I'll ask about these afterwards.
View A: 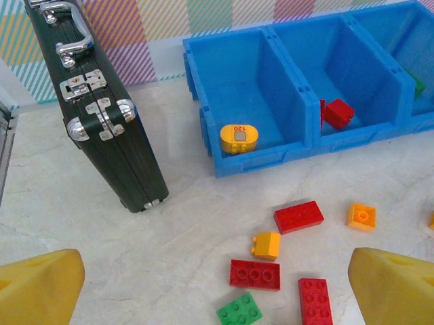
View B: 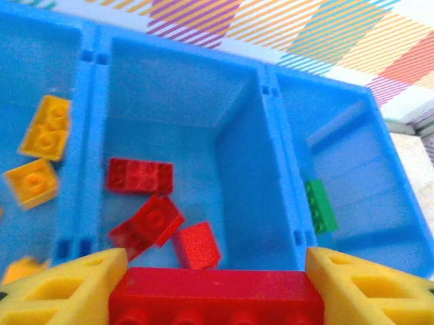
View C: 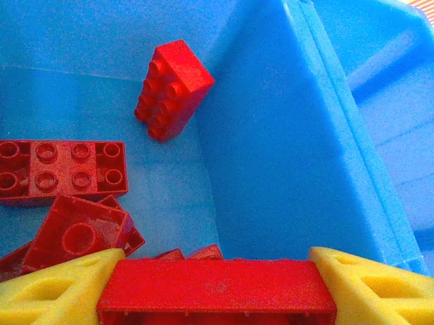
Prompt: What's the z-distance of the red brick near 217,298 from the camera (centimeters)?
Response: About 7.1 cm

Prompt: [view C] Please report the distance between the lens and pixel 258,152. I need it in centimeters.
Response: About 14.5 cm

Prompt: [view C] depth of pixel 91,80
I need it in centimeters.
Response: About 18.1 cm

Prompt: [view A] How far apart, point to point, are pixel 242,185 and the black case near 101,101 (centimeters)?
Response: About 25.9 cm

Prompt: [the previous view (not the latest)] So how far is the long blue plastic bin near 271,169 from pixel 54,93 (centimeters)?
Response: About 21.2 cm

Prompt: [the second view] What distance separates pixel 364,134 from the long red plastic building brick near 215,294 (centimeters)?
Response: About 30.6 cm

